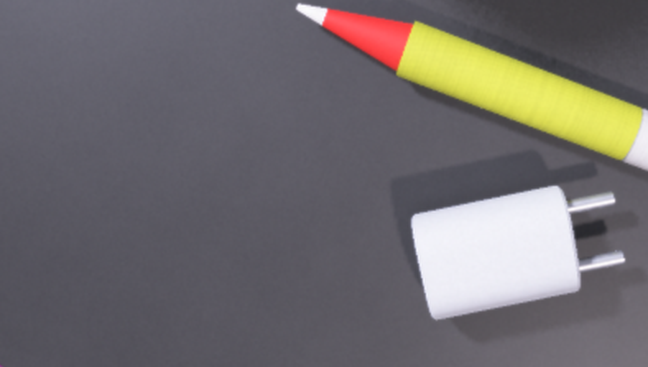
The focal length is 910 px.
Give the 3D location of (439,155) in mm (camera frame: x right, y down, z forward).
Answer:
(37, -9, 288)

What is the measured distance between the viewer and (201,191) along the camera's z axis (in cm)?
29.8

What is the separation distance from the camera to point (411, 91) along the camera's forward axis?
11.24 inches

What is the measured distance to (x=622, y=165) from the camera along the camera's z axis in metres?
0.282

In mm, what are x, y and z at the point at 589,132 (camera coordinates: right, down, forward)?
(79, -15, 265)

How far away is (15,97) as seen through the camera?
300 millimetres

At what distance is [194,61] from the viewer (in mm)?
292

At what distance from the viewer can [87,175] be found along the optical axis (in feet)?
0.989

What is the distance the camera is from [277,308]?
30.2cm

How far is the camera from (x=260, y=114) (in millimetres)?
292
